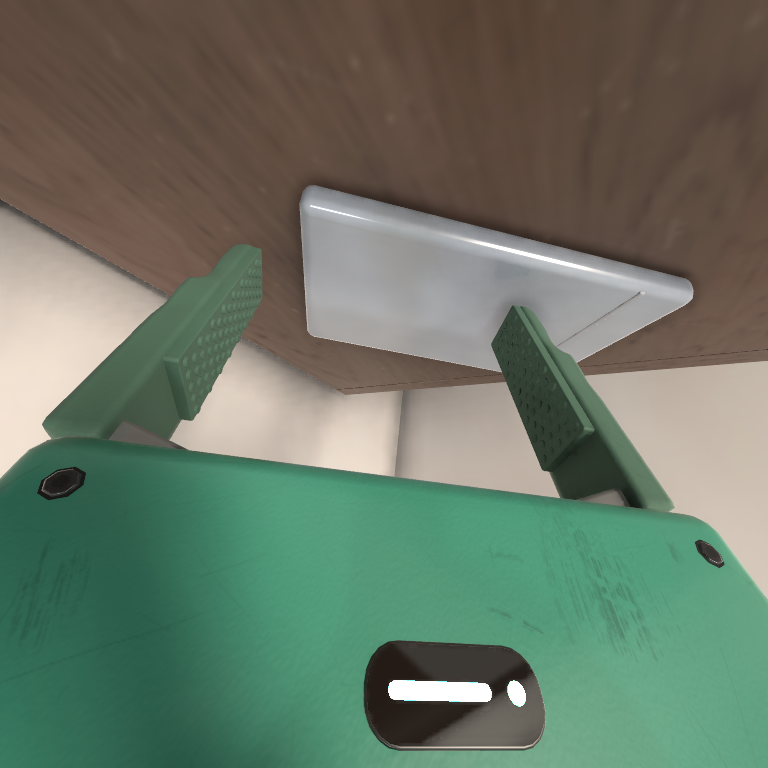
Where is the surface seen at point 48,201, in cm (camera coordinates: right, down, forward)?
(-15.2, -8.3, 14.9)

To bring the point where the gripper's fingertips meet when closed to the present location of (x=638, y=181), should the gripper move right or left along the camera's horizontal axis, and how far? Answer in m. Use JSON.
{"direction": "right", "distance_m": 0.083}

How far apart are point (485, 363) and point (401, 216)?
125mm

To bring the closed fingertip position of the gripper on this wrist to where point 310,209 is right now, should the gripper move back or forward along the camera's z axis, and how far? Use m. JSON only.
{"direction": "back", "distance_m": 0.021}

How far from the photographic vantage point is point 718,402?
323mm

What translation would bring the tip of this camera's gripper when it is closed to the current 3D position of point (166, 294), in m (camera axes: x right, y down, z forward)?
(-0.148, -0.025, 0.079)

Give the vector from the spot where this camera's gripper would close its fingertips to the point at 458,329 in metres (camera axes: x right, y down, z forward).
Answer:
(0.040, 0.005, 0.043)

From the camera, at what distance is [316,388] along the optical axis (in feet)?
1.12

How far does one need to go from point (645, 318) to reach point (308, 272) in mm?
161

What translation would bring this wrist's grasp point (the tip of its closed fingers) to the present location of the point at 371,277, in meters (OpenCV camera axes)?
(-0.008, -0.014, 0.010)

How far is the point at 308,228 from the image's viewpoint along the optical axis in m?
0.13

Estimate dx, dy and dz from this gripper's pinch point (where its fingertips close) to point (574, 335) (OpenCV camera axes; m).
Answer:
(0.100, 0.009, 0.035)

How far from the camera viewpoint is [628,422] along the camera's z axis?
353 mm

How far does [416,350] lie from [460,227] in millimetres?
95

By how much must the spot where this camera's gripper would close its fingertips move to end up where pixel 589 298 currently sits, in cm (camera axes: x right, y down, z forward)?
(9.0, -0.3, 0.6)

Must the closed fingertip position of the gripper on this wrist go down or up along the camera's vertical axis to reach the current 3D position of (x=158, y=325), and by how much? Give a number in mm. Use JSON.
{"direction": "down", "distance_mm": 21}

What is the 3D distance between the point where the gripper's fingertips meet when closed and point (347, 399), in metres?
0.25

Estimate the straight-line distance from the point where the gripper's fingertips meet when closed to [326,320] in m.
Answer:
0.06

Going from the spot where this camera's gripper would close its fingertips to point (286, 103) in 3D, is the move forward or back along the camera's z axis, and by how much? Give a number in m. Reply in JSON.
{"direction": "back", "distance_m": 0.041}

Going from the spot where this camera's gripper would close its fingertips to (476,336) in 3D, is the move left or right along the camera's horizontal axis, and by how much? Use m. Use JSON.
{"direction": "right", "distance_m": 0.051}
